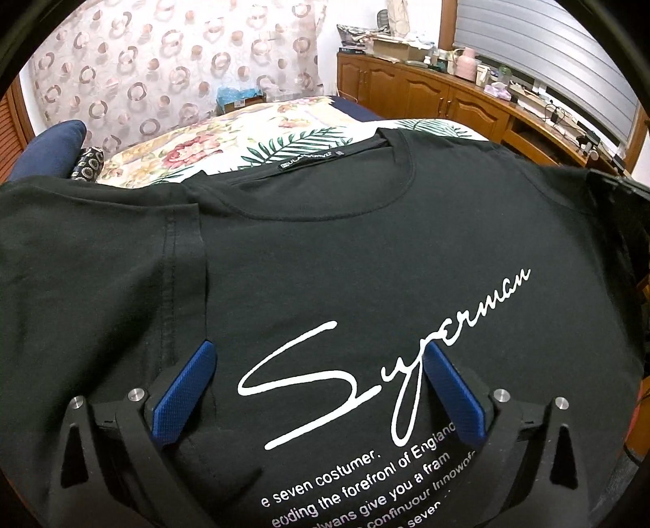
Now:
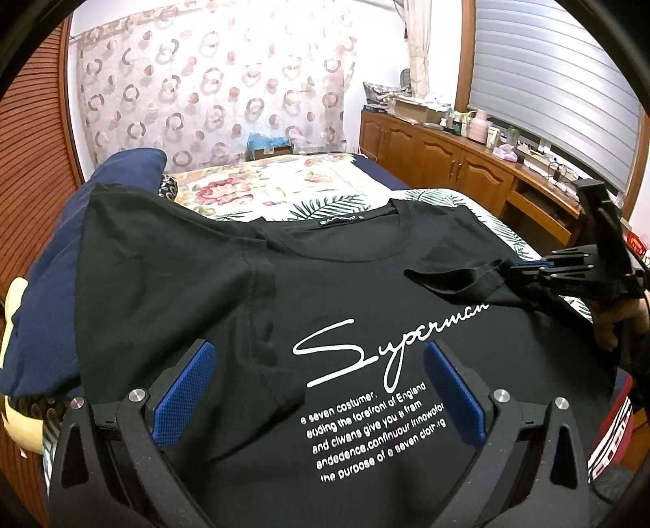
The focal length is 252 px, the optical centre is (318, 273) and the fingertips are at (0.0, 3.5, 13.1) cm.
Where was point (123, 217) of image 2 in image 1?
[4, 225]
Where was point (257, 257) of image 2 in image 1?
[186, 232]
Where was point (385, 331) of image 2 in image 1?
[389, 336]
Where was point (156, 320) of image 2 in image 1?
[42, 370]
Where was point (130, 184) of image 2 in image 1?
[24, 175]
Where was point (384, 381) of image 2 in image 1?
[393, 428]
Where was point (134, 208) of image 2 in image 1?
[19, 206]
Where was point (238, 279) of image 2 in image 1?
[146, 276]
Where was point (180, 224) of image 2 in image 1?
[77, 209]
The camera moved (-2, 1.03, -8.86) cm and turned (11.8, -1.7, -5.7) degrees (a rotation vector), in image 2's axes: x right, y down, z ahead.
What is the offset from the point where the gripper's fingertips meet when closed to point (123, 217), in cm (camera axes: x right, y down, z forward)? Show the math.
In image 1: (4, 225)
Lens distortion: too large to triangulate
Depth by eye ≈ 14.6 cm
Right of the camera ≈ -15.0 cm
Down from the camera ≈ -4.2 cm
From the fingertips = (right, down, depth) - fingertips = (-15.0, -4.2, 14.6) - (0.0, 3.5, 13.1) = (-15.0, -7.7, 1.5) cm
Between the fingers? no
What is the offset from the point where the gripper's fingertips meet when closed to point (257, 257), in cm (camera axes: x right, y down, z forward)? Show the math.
In image 1: (186, 232)
Lens distortion: too large to triangulate
Depth by eye ≈ 23.5 cm
Right of the camera = (x - centre x) × depth / focal length = (257 - 318) × 23.5 / 252 = -5.7 cm
Down from the camera = (y - centre y) × depth / focal length = (257 - 273) × 23.5 / 252 = -1.5 cm
From the fingertips = (right, down, depth) - fingertips = (-5.7, -1.5, 23.5) - (0.0, 3.5, 13.1) = (-5.7, -5.0, 10.4) cm
Between the fingers? no
